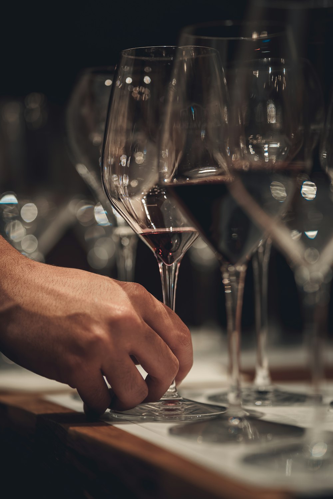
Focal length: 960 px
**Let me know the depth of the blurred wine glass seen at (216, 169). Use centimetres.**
Around 59.5 centimetres.

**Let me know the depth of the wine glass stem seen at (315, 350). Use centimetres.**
Around 50.7 centimetres.

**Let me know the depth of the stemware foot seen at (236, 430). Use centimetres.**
Around 55.7 centimetres.

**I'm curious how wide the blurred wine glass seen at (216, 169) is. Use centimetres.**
It measures about 8.2 centimetres.

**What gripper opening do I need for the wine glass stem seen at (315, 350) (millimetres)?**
8 millimetres

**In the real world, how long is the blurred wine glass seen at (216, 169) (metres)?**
Maybe 0.241 metres.

